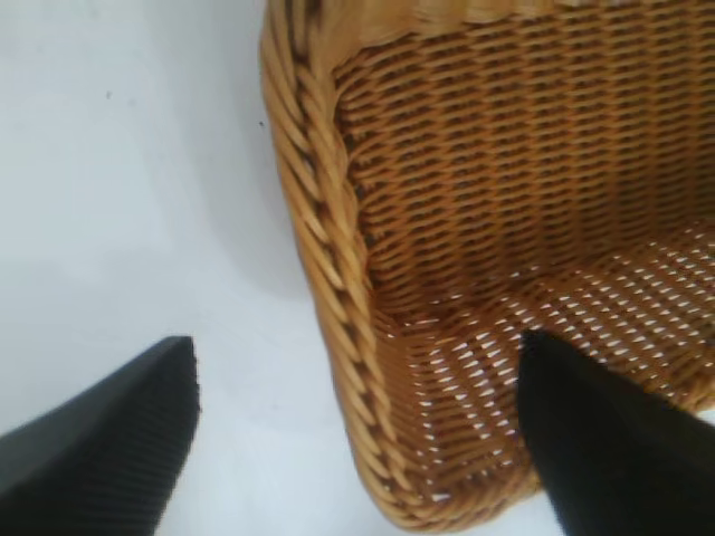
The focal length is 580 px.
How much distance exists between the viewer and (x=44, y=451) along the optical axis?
74 mm

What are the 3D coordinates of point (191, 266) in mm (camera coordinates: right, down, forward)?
(-71, 6, 238)

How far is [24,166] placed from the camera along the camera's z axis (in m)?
0.208

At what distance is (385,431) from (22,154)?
0.159 metres

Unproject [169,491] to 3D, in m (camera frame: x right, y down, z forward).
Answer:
(-0.037, 0.045, 0.109)

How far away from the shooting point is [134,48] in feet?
0.684

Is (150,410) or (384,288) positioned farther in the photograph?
(384,288)

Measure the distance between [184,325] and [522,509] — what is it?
242 millimetres

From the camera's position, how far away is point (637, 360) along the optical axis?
9.37 inches

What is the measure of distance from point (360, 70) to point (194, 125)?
0.220ft

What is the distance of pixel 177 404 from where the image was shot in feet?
0.359

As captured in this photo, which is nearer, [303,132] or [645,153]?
[303,132]

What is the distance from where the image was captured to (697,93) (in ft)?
0.898

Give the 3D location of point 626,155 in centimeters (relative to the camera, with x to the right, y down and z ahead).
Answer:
(12.4, -4.6, 27.4)

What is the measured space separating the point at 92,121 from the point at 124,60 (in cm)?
2.5

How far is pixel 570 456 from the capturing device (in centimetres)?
9.9

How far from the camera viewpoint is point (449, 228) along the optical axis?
0.838 feet

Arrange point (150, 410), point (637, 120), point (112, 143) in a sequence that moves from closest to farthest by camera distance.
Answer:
point (150, 410) → point (112, 143) → point (637, 120)

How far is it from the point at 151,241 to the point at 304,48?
0.125 m

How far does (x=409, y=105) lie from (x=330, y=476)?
186 millimetres

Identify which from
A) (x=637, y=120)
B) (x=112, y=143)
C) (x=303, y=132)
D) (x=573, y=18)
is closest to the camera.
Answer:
(x=303, y=132)

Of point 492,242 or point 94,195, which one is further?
point 492,242

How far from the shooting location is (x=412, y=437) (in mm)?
203
